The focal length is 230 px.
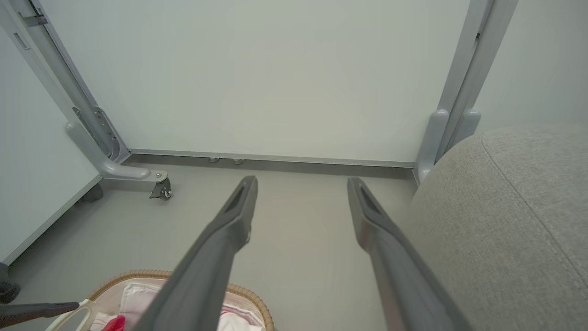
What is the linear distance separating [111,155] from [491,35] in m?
1.046

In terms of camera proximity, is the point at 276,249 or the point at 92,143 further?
the point at 92,143

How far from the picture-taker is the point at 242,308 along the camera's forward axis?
1.056ft

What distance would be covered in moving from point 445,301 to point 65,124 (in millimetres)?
814

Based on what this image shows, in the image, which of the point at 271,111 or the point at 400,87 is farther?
the point at 271,111

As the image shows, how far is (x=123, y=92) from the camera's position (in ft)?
2.043

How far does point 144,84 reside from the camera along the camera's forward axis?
0.597 metres

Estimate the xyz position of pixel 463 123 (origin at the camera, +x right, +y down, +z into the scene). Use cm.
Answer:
(39.3, -9.4, 51.5)

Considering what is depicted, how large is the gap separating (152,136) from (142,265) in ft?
1.276

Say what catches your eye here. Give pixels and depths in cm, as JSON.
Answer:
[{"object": "grey fabric sofa cushion", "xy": [514, 220], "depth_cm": 19.0}, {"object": "small caster", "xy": [162, 191], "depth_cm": 64.7}]

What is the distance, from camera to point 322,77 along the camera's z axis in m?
0.510

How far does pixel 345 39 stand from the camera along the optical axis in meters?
0.456

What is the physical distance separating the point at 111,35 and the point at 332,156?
631mm

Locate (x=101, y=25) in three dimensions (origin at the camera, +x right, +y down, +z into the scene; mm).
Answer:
(-454, -330, 512)

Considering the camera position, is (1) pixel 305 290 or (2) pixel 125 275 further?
(1) pixel 305 290

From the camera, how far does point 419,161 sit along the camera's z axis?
58.6 centimetres

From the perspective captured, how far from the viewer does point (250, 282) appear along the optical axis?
1.537 ft

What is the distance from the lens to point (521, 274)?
167 millimetres
